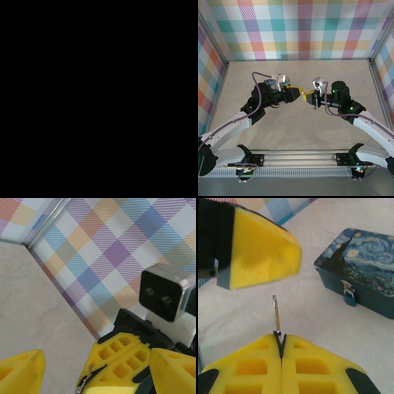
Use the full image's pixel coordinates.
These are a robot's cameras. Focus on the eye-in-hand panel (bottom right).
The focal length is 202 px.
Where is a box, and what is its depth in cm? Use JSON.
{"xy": [383, 268], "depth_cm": 34.4}
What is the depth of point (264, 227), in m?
0.12
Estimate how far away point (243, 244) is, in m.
0.14
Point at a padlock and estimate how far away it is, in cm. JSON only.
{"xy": [348, 296], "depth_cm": 39.2}
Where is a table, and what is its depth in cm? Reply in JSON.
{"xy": [363, 215], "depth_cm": 58.3}
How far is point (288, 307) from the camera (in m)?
0.47
